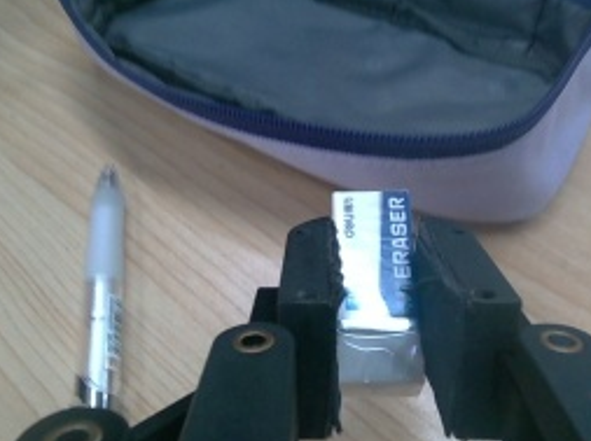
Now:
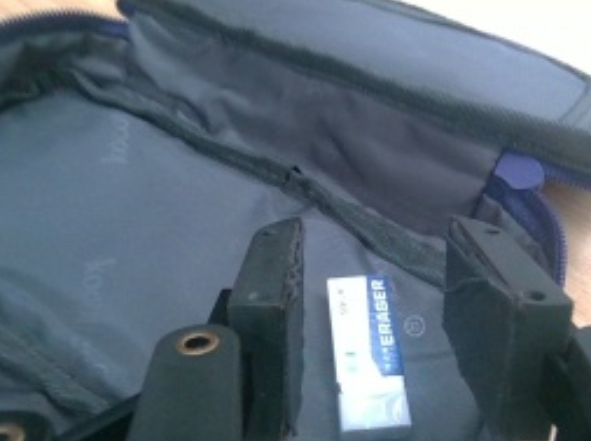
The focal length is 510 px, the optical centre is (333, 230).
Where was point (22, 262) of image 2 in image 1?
[208, 60]
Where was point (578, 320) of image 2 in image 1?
out of view
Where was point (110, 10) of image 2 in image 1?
out of view
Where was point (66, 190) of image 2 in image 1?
[230, 25]
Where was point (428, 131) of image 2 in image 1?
out of view
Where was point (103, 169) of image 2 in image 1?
[255, 14]
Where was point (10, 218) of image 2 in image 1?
[195, 39]
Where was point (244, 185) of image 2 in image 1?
[359, 19]
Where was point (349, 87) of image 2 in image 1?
out of view
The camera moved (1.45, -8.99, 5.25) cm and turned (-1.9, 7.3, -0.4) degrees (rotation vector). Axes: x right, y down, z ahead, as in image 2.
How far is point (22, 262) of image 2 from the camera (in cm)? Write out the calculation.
Match in image 1: (208, 60)
Lens distortion: small
With the camera's turn undone = (208, 60) rotated by (1.9, -7.3, 0.4) degrees = (136, 32)
Parallax in y = 32 − 262 = -230 px
Pixels from centre = 32 − 230 = -198 px
Depth = (focal length × move down − pixels from centre × move ahead) ÷ parallax = (510 × (-8.99) − (-198) × 5.25) ÷ (-230) = (-4584.9 − (-1039.5)) ÷ (-230) = -3545.4 ÷ (-230) = 15.4 cm
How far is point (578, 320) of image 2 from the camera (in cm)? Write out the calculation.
Match in image 1: out of view, so can't triangulate
Depth ≈ 16.1 cm
